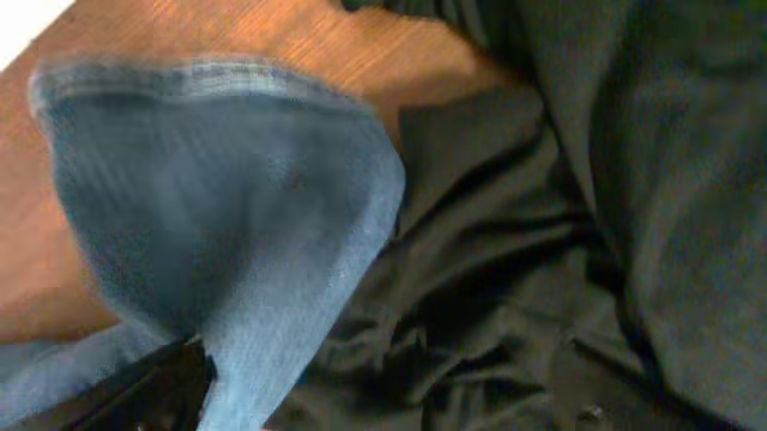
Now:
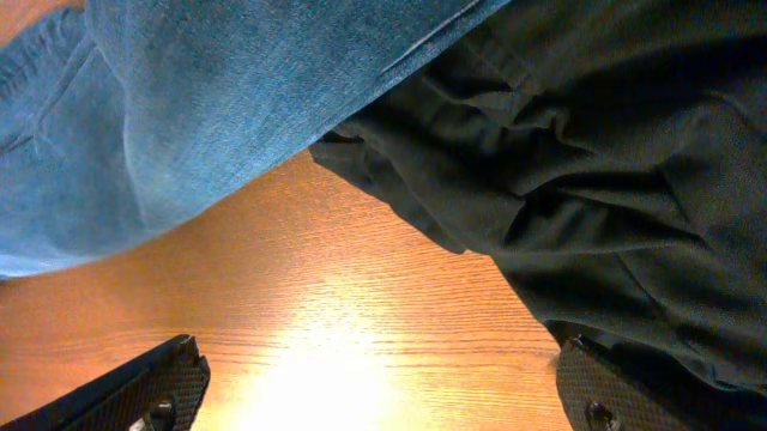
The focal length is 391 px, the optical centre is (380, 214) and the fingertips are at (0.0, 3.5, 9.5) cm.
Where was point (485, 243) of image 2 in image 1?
out of view
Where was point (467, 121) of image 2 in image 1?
[355, 353]
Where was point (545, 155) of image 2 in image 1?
[420, 365]
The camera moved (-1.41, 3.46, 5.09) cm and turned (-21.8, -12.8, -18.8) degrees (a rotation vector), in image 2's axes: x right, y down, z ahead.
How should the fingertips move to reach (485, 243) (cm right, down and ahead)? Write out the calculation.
Match in image 1: out of view, so can't triangulate
Depth ~ 17.5 cm
Right of the camera = (x - centre x) * depth / focal length = (485 - 380) * 17.5 / 391 = 4.7 cm
Down from the camera = (y - centre y) * depth / focal length = (243 - 214) * 17.5 / 391 = 1.3 cm
Offset = (right, down, depth) - fingertips = (4.7, 1.3, 17.5) - (0.0, 3.5, 9.5) = (4.7, -2.2, 8.0) cm
Between the fingers? no
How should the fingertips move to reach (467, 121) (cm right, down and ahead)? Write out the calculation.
Match in image 1: (355, 353)
Lens distortion: small
Without the rotation = (355, 353) rotated by (21.8, 12.8, 18.8) degrees = (424, 200)
Shift in y = 200 - 121 = 79 px
Pixels from centre = 200 - 214 = -14 px
Depth = (focal length * move down - pixels from centre * move ahead) / shift = (391 * 3.46 - (-14) * 5.09) / 79 = (1352.86 - (-71.26)) / 79 = 1424.12 / 79 = 18.0 cm
Right of the camera = (x - centre x) * depth / focal length = (467 - 380) * 18.0 / 391 = 4.0 cm
Down from the camera = (y - centre y) * depth / focal length = (121 - 214) * 18.0 / 391 = -4.3 cm
Offset = (right, down, depth) - fingertips = (4.0, -4.3, 18.0) - (0.0, 3.5, 9.5) = (4.0, -7.8, 8.5) cm
Between the fingers? no
